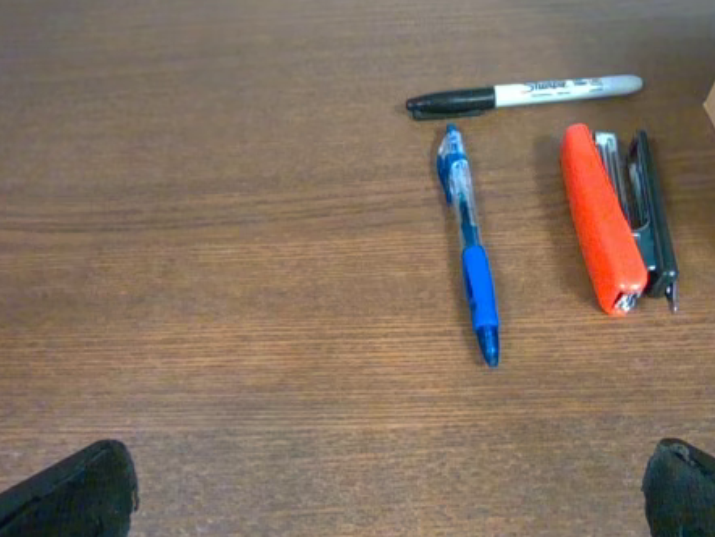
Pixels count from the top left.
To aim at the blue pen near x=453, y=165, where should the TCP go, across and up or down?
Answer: Right 30 mm / up 6 mm
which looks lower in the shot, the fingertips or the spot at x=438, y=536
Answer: The spot at x=438, y=536
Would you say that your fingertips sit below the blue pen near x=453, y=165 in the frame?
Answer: Yes
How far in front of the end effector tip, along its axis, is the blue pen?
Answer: 199 mm
